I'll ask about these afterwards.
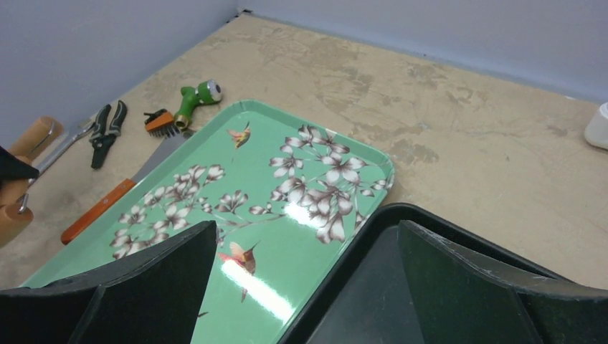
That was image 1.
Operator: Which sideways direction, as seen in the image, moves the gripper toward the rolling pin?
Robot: left
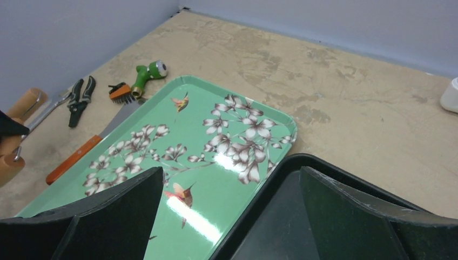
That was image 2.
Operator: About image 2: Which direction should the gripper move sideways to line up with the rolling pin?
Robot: left
